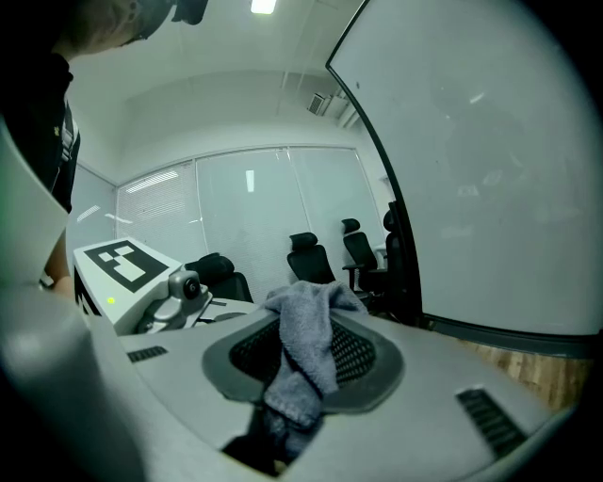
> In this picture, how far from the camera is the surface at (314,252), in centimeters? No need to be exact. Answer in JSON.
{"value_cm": 150}
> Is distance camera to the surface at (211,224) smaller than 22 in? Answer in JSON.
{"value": false}
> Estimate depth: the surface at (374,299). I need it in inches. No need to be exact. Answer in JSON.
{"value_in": 51}
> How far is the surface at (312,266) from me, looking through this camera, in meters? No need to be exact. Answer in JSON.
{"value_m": 1.39}
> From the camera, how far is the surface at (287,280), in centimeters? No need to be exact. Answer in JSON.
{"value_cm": 150}
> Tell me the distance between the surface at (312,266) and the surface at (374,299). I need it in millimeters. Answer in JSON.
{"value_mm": 737}
